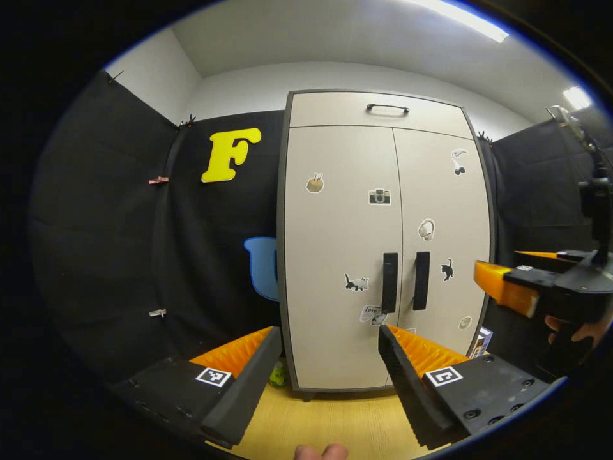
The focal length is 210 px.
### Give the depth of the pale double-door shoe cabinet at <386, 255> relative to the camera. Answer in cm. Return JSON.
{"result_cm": 37.5}

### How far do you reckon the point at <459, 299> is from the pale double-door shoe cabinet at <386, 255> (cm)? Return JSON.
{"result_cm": 25.7}

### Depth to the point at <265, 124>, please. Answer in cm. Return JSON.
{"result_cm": 86.0}

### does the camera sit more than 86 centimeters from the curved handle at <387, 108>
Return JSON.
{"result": false}

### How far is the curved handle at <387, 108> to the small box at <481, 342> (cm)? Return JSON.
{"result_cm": 86.6}

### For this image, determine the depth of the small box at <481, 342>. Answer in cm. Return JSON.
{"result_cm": 37.8}

